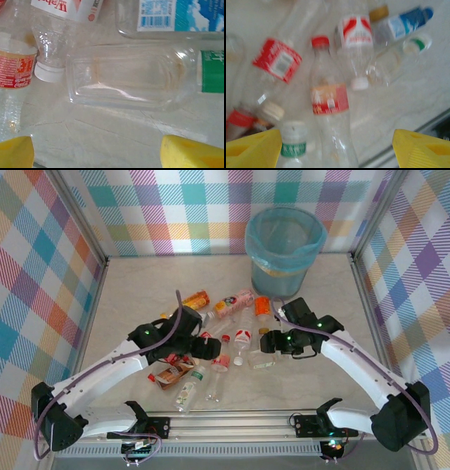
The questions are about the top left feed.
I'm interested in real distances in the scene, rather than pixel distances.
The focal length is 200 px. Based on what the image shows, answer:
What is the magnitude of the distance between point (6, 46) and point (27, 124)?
13.5cm

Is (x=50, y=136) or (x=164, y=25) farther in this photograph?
(x=50, y=136)

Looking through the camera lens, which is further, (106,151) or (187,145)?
(106,151)

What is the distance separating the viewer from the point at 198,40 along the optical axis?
0.19 metres

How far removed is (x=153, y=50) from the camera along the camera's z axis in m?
0.21

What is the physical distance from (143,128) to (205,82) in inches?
3.87

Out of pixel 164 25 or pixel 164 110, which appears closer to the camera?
pixel 164 25

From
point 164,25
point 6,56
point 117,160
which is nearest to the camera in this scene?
point 164,25

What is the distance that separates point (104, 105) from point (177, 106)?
0.08m

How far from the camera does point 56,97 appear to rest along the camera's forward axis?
260mm

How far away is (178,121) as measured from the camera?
0.21 metres

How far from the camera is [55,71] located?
0.21 meters

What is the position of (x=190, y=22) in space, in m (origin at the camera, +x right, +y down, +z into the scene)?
(0.055, -0.044, 0.140)

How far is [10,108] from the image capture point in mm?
246

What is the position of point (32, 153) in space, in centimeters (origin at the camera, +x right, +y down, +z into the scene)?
(-3.8, 3.3, 9.2)

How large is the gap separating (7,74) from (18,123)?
9.7cm

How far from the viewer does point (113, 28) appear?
21.4 centimetres

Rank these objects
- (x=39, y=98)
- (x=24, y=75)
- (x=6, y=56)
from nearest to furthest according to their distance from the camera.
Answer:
(x=6, y=56), (x=24, y=75), (x=39, y=98)

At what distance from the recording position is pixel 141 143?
0.767 feet

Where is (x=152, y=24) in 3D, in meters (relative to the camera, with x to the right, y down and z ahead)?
(0.031, -0.045, 0.150)

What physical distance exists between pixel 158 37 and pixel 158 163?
14.6 centimetres

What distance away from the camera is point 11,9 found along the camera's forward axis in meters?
0.23

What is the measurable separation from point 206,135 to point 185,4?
0.443 ft
